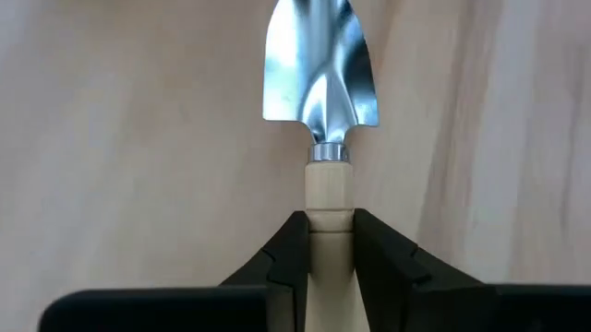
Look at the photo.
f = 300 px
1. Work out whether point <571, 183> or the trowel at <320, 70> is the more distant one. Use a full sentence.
Seen from the camera, of point <571, 183> and the trowel at <320, 70> the further one is point <571, 183>.
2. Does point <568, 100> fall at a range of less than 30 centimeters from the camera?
Yes.
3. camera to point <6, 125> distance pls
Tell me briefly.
The z-distance from the camera to point <6, 125> is 14.4 centimeters.
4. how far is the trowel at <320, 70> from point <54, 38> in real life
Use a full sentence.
As the crow flies, point <54, 38> to the trowel at <320, 70> is 15.0 centimeters.
